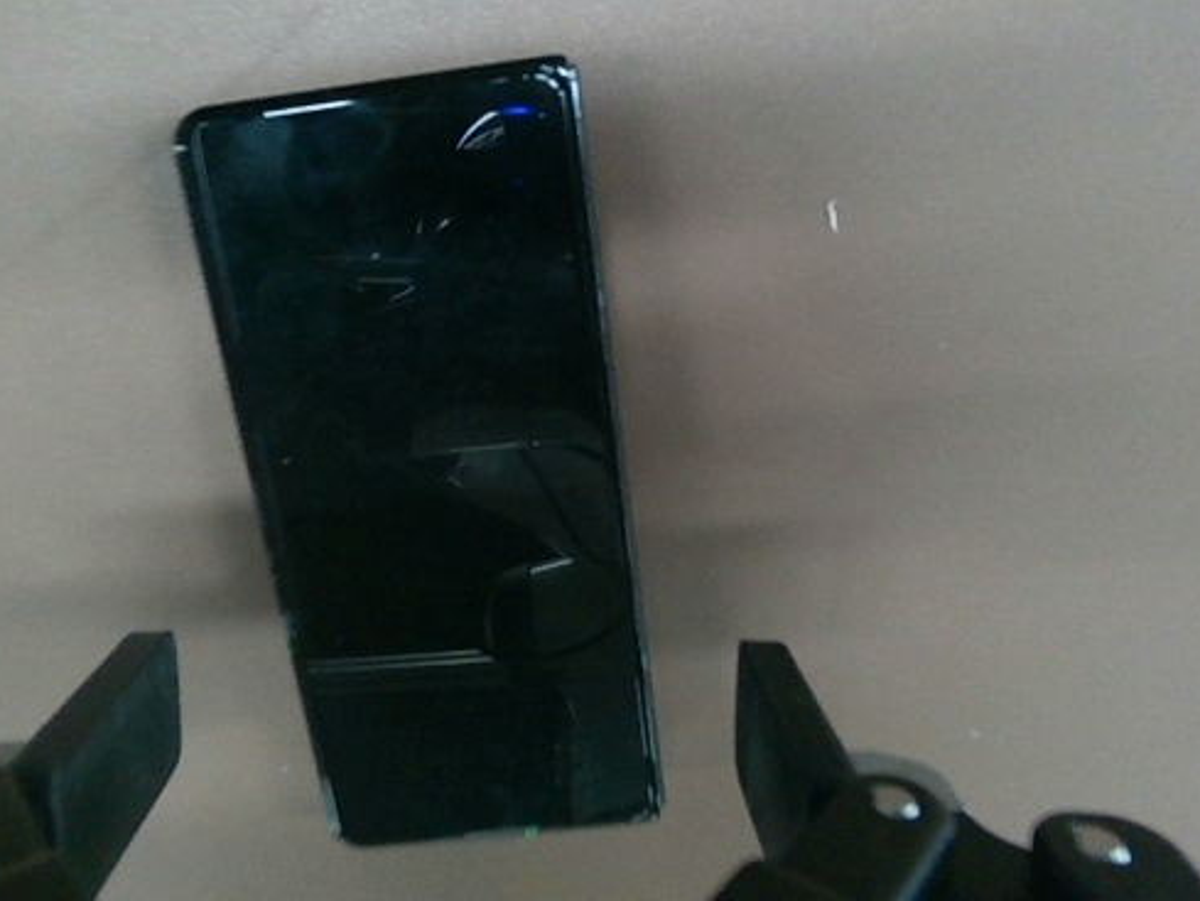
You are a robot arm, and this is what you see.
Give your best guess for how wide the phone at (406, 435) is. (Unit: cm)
Just about 6.6cm.
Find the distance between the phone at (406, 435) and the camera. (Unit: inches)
6.7in or so.
